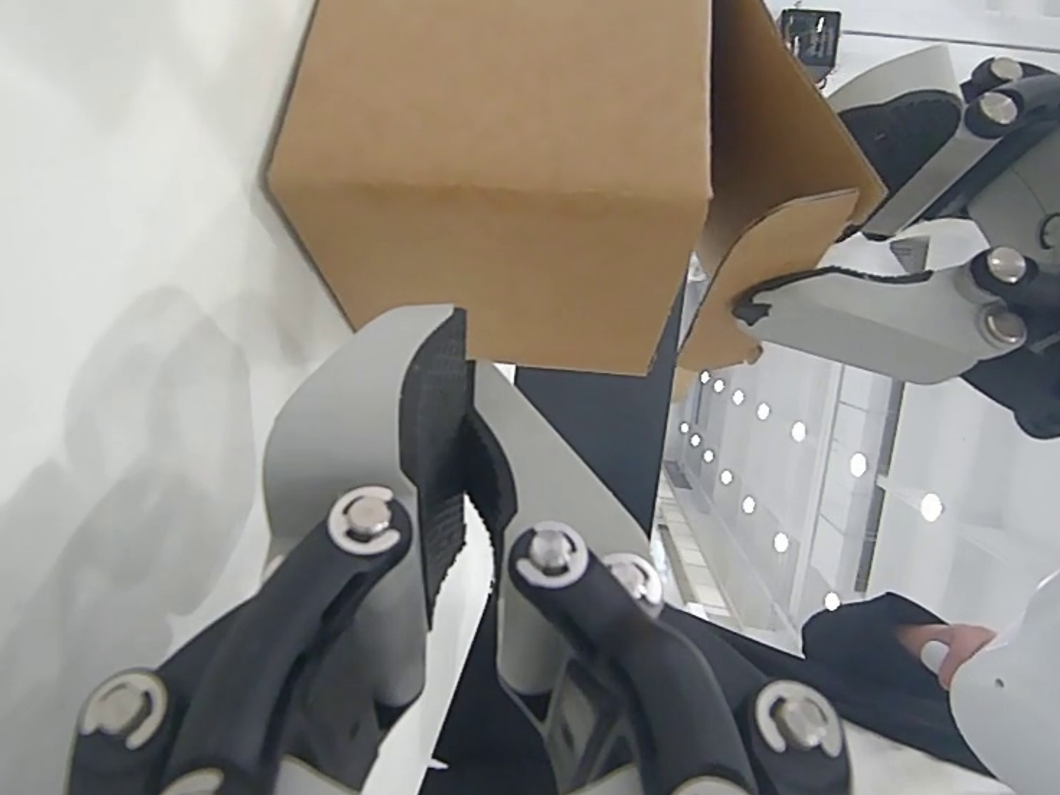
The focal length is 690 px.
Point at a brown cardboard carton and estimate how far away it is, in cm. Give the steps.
Position in the image: (484, 144)
Opposite edges: (278, 136), (849, 136)
Apparent size = 849 − 278 = 571 px
Actual size ≈ 10.8 cm
Depth = focal length × actual size ÷ apparent size = 690 × 10.8 ÷ 571 = 13.1 cm
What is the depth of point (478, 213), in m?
0.130
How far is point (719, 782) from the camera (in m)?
0.059
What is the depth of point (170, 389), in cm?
10.9
